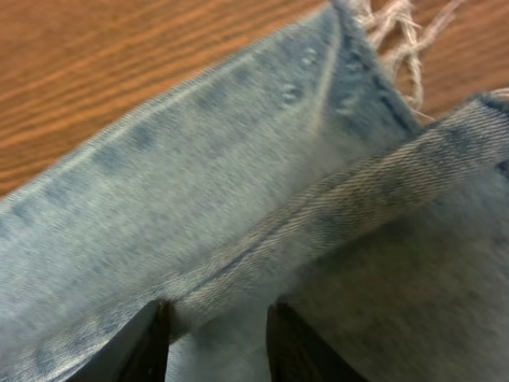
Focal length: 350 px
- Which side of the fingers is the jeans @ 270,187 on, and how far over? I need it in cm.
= right: 1.8
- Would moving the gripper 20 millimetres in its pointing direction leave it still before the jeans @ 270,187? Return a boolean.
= True
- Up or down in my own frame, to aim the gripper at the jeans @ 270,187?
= up
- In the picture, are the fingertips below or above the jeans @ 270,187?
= Below
